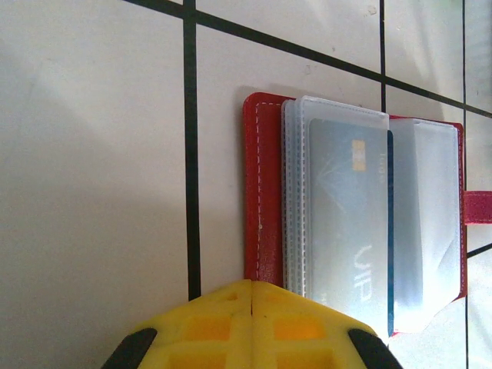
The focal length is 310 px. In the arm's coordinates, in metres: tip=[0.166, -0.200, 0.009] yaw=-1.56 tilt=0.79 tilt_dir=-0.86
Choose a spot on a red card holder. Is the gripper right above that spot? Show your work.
Red card holder: at (263, 192)
Spot straight below the gripper: (241, 293)
Gap right in the picture: about 0.003 m
Gap up in the picture: about 0.032 m
Picture right, in the arm's axes = (cos(yaw), sin(yaw)) = (cos(-1.56), sin(-1.56)) = (0.011, -1.000)
Picture up, in the arm's axes = (-sin(yaw), cos(yaw)) = (1.000, 0.011)
Move = gap right * picture right + gap up * picture up = 0.003 * (0.011, -1.000) + 0.032 * (1.000, 0.011) = (0.032, -0.003) m
Target = tip + move = (0.166, -0.200) + (0.032, -0.003) = (0.198, -0.203) m
Distance to move = sqrt(0.032^2 + (-0.003)^2) = 0.032 m
Lined up (within 0.02 m)? 0.032 >= 0.02, so no
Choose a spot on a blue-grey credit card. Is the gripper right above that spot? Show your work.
Blue-grey credit card: at (350, 230)
Spot straight below the gripper: (241, 293)
Gap right in the picture: about 0.036 m
Gap up in the picture: about 0.019 m
Picture right, in the arm's axes = (cos(yaw), sin(yaw)) = (cos(-1.56), sin(-1.56)) = (0.011, -1.000)
Picture up, in the arm's axes = (-sin(yaw), cos(yaw)) = (1.000, 0.011)
Move = gap right * picture right + gap up * picture up = 0.036 * (0.011, -1.000) + 0.019 * (1.000, 0.011) = (0.019, -0.036) m
Target = tip + move = (0.166, -0.200) + (0.019, -0.036) = (0.185, -0.236) m
Distance to move = sqrt(0.019^2 + (-0.036)^2) = 0.041 m
Lined up (within 0.02 m)? 0.041 >= 0.02, so no
